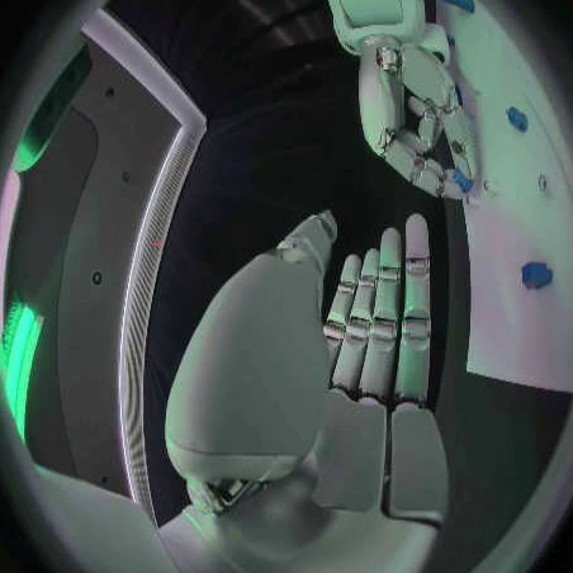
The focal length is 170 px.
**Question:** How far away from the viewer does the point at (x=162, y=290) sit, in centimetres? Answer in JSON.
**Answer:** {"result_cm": 102.2}

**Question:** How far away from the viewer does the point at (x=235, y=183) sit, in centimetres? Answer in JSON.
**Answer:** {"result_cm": 89.7}

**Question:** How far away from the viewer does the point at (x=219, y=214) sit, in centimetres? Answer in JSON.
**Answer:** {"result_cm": 88.8}

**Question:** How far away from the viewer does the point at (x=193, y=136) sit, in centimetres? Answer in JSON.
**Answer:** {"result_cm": 134.3}

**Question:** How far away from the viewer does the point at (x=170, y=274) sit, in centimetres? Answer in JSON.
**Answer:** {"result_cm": 101.1}

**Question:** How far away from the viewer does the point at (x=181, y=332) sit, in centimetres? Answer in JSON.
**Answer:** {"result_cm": 83.9}

